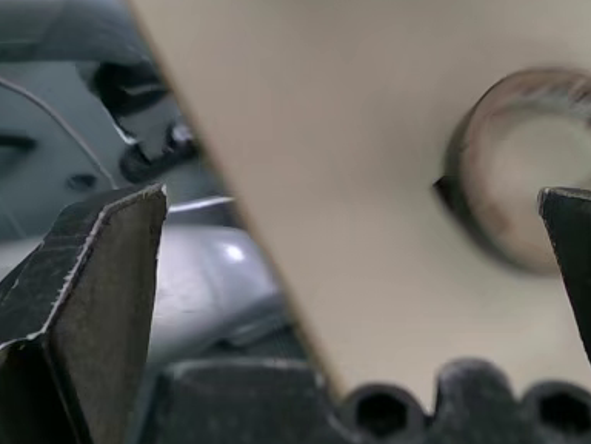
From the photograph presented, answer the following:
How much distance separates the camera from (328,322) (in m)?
0.161

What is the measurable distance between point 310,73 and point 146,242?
90 millimetres

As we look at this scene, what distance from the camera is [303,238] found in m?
0.164

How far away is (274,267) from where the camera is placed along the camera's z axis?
165 mm

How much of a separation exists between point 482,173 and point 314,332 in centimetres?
6.0

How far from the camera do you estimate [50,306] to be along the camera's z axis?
2.46 inches

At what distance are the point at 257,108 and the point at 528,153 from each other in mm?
73

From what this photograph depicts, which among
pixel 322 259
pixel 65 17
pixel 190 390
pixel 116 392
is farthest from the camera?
pixel 65 17

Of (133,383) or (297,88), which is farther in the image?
(297,88)

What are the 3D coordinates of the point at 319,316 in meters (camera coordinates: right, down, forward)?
(0.006, 0.025, 0.162)

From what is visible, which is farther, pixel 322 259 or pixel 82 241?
pixel 322 259

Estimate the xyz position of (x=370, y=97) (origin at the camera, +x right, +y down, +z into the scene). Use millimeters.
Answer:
(21, -35, 167)

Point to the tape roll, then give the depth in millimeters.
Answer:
(553, 167), 152 millimeters

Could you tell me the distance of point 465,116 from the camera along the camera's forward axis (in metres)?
0.165

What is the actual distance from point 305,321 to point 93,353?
0.097 meters

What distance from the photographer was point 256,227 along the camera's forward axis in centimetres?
16.6

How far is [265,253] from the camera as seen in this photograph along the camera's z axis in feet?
0.542

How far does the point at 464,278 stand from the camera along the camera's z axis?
160mm
